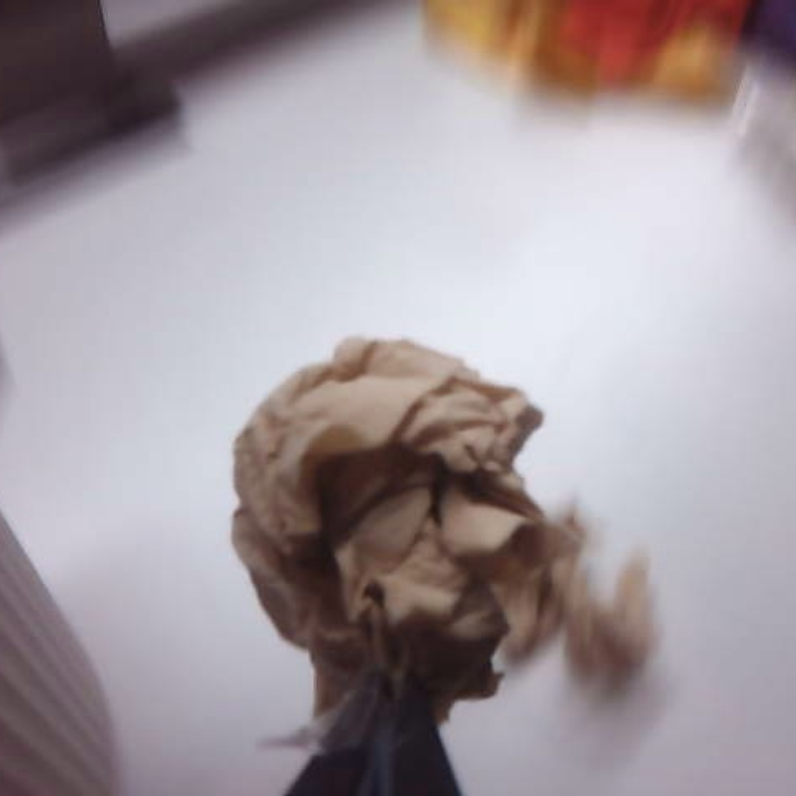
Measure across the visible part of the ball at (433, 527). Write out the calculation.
Real size: about 5.2 cm
Opposite edges: (400, 340), (464, 699)
Apparent size = sqrt((464 - 400)^2 + (699 - 340)^2) = 365 px
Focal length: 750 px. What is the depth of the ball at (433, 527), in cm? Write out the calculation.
Depth = focal length * real size / apparent size = 750 * 5.2 / 365 = 10.7 cm
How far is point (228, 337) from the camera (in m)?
0.42
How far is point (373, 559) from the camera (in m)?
0.10
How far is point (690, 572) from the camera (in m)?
0.37
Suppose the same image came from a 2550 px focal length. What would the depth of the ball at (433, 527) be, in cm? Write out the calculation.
Depth = focal length * real size / apparent size = 2550 * 5.2 / 365 = 36.3 cm
